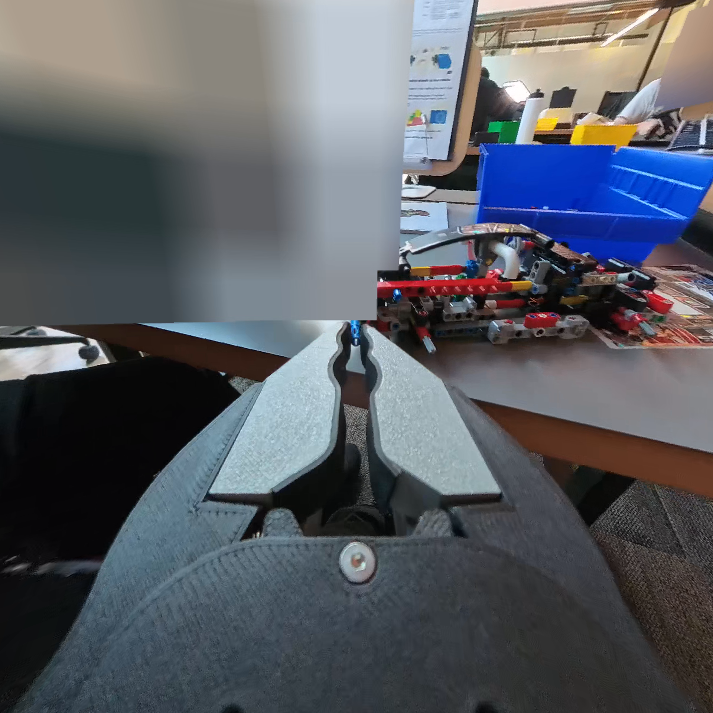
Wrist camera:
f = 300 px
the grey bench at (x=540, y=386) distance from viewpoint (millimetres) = 183
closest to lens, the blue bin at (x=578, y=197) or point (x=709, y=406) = point (x=709, y=406)
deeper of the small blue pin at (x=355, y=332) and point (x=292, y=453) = small blue pin at (x=355, y=332)
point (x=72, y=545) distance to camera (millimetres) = 262
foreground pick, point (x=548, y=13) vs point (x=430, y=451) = point (x=430, y=451)
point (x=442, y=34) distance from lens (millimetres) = 570
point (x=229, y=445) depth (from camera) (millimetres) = 75
